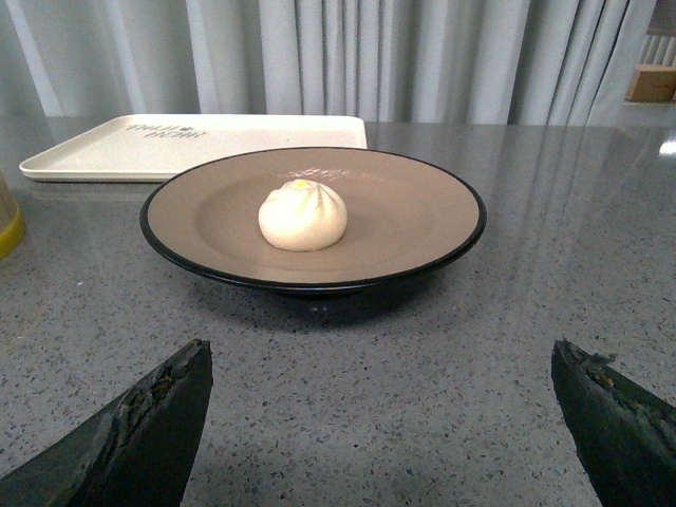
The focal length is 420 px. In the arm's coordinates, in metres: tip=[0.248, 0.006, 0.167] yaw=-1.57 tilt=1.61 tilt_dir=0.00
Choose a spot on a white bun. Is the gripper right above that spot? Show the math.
White bun: pixel (303, 216)
Going straight down, the gripper lands: below the picture
Offset right in the picture: about -0.030 m
Offset up in the picture: about 0.162 m
Picture right, in the arm's axes = (cos(yaw), sin(yaw)) = (cos(-1.57), sin(-1.57)) = (0.001, -1.000)
Picture up, in the arm's axes = (-sin(yaw), cos(yaw)) = (1.000, 0.001)
Move = offset right * picture right + offset up * picture up = -0.030 * (0.001, -1.000) + 0.162 * (1.000, 0.001) = (0.162, 0.030) m
Goal = tip + move = (0.248, 0.006) + (0.162, 0.030) = (0.410, 0.036) m
Length of the move = sqrt(0.162^2 + 0.030^2) = 0.165 m
Lined up (within 0.02 m)? 0.165 >= 0.02, so no
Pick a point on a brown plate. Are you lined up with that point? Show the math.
Brown plate: pixel (401, 211)
Going straight down, the gripper lands: below the picture
Offset right in the picture: about 0.038 m
Offset up in the picture: about 0.219 m
Picture right, in the arm's axes = (cos(yaw), sin(yaw)) = (cos(-1.57), sin(-1.57)) = (0.001, -1.000)
Picture up, in the arm's axes = (-sin(yaw), cos(yaw)) = (1.000, 0.001)
Move = offset right * picture right + offset up * picture up = 0.038 * (0.001, -1.000) + 0.219 * (1.000, 0.001) = (0.219, -0.038) m
Goal = tip + move = (0.248, 0.006) + (0.219, -0.038) = (0.467, -0.032) m
Length of the move = sqrt(0.219^2 + (-0.038)^2) = 0.222 m
Lined up (within 0.02 m)? 0.222 >= 0.02, so no
